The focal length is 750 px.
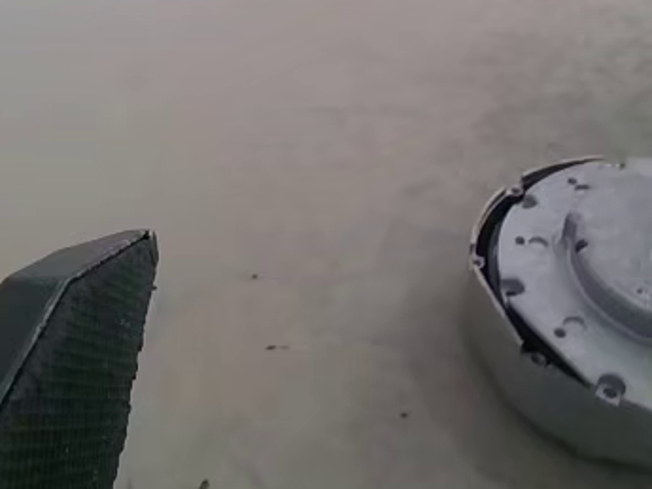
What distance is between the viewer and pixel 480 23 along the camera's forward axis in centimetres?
32.9

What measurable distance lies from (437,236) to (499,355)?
2.32 inches

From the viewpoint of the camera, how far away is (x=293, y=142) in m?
0.267

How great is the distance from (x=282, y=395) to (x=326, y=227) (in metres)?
0.064

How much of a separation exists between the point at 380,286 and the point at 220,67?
144mm

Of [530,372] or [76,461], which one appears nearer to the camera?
[76,461]

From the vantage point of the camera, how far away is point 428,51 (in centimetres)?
31.2

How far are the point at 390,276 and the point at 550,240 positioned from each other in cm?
5.1

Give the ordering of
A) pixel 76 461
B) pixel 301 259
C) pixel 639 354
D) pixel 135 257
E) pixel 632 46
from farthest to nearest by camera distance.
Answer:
1. pixel 632 46
2. pixel 301 259
3. pixel 639 354
4. pixel 135 257
5. pixel 76 461

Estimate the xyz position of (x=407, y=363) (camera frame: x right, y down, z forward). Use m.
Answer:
(0.021, 0.030, 0.192)

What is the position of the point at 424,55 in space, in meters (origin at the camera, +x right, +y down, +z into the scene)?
(0.042, -0.080, 0.309)

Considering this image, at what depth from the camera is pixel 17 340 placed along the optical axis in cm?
7.0

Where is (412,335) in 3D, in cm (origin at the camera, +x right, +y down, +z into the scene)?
(2.3, 2.4, 19.9)

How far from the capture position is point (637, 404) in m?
0.148

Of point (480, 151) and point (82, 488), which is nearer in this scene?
point (82, 488)

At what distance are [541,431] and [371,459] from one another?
1.61 inches

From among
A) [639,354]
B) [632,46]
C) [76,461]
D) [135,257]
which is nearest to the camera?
[76,461]

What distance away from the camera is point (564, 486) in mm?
166

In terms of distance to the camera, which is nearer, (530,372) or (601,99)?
(530,372)

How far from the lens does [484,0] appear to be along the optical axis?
1.140ft

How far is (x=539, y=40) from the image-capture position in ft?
1.035

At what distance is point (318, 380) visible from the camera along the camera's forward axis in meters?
0.190

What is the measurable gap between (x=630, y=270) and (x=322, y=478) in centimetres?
8.4
